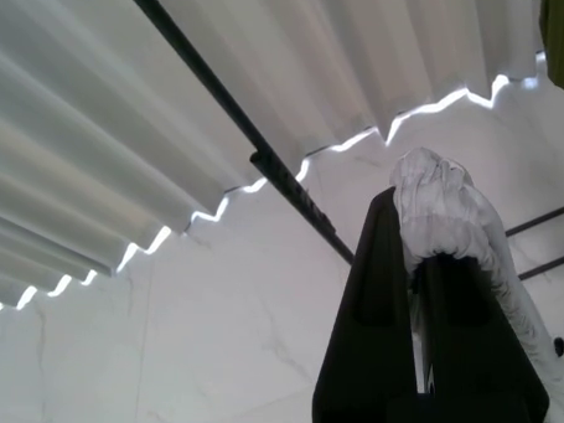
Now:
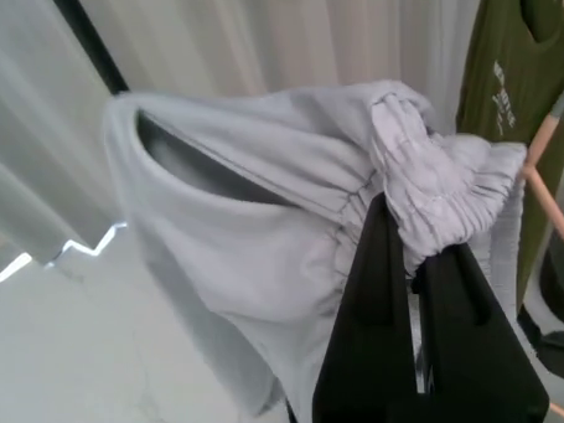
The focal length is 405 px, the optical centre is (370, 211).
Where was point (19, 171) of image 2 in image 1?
[144, 157]
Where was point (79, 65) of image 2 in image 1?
[168, 49]
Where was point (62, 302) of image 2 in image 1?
[199, 264]
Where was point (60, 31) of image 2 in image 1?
[146, 21]
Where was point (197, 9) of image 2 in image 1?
out of view
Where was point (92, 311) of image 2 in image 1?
[222, 270]
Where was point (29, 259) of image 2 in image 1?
[169, 231]
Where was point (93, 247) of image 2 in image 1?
[214, 214]
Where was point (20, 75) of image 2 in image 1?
[126, 70]
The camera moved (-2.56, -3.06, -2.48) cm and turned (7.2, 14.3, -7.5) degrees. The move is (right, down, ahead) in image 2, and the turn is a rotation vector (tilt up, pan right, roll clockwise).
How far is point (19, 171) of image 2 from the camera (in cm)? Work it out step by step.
In image 1: (144, 157)
Lens distortion: too large to triangulate
Depth by eye ≈ 122.0 cm
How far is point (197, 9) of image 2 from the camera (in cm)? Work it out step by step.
In image 1: out of view, so can't triangulate
Depth by eye ≈ 107.0 cm
